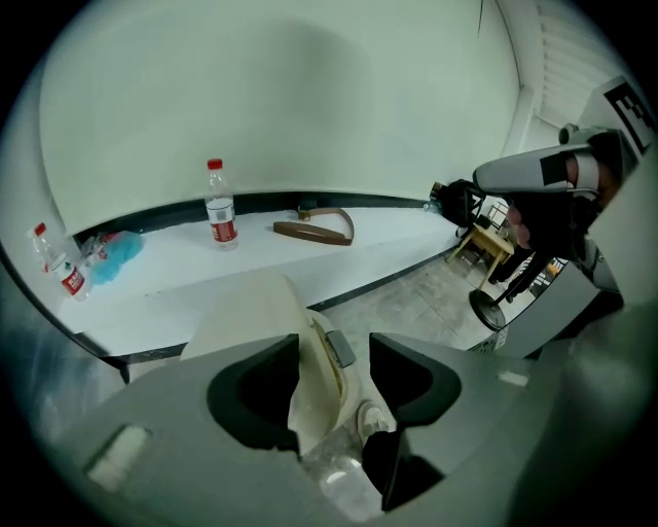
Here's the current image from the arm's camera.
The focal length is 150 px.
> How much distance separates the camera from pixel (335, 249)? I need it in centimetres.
Approximately 48.1 cm.
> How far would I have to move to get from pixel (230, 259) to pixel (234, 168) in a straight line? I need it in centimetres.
About 25.1 cm.
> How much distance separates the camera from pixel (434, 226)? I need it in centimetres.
85.6 cm or so.
